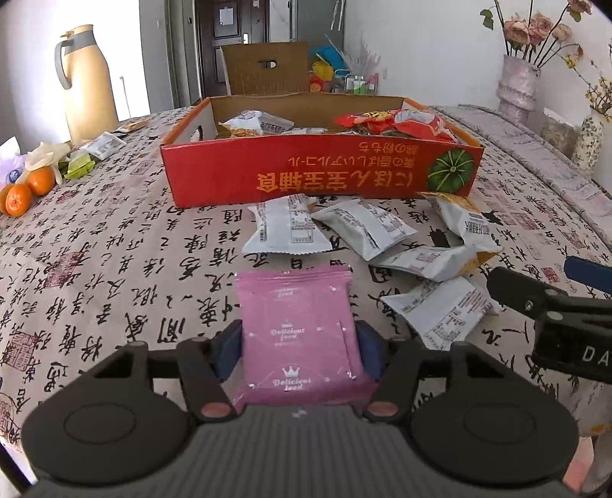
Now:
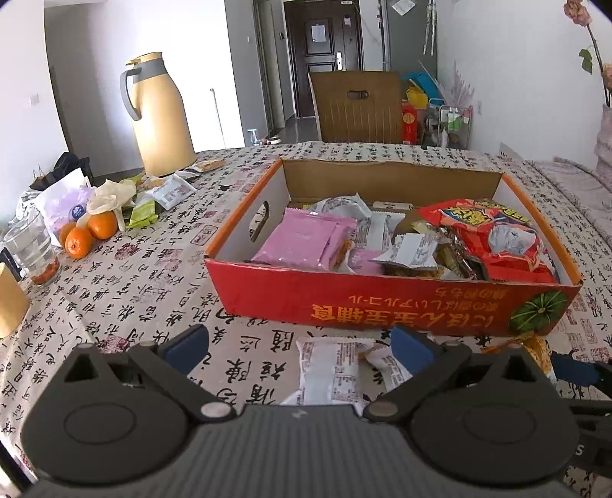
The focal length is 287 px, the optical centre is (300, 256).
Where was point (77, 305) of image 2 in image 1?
[23, 247]
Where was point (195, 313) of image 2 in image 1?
[146, 215]
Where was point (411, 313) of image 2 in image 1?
[342, 172]
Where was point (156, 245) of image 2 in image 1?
[96, 184]
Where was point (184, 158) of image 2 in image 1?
[110, 124]
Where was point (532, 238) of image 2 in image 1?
[432, 116]
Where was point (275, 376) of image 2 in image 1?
[233, 239]
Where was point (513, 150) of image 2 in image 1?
hidden
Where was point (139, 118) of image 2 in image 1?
[69, 86]
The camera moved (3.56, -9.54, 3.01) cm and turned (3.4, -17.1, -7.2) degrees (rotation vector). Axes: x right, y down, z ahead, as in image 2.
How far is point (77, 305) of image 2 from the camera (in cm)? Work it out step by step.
Same point in image 1: (23, 247)
Lens distortion: too large to triangulate
Depth by eye: about 28.3 cm
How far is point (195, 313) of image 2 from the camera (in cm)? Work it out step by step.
Same point in image 1: (146, 215)
Lens distortion: too large to triangulate
Depth by eye: about 26.4 cm
